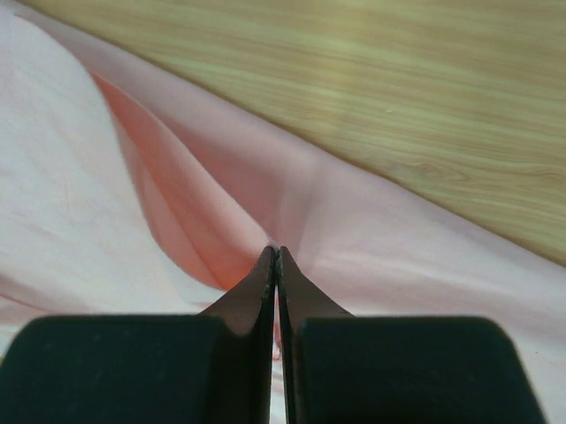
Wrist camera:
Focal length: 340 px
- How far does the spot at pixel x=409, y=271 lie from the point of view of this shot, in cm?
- 19.4 cm from the camera.
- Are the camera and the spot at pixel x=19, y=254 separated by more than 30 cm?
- no
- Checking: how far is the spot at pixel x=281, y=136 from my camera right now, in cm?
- That's 17.5 cm.
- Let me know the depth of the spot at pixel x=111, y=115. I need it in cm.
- I'd estimate 18.0 cm.
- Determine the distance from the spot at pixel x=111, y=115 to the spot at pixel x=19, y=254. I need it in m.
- Best guess: 0.116 m.
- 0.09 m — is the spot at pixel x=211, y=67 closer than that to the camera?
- no
